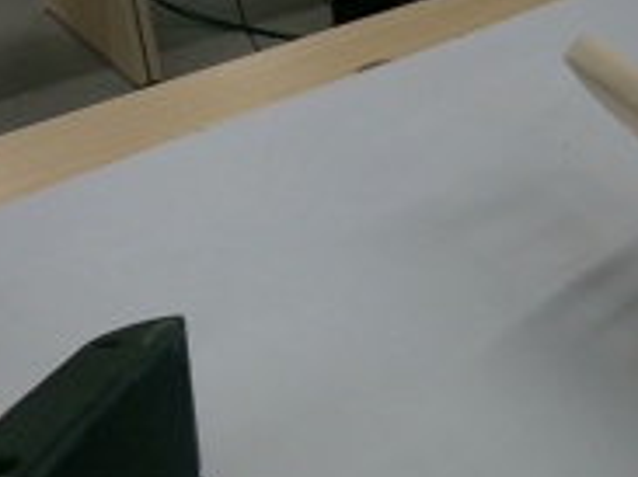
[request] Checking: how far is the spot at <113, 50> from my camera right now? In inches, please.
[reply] Looks like 74.5 inches.
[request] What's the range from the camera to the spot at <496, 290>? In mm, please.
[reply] Estimated at 331 millimeters.
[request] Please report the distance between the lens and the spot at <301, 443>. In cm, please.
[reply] Depth: 27.2 centimeters.
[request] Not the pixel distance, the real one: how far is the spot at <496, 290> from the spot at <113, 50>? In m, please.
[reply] Around 1.718 meters, point to point.
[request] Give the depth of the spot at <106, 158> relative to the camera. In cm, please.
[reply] About 45.8 centimeters.
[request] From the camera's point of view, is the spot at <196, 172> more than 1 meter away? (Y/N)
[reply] N
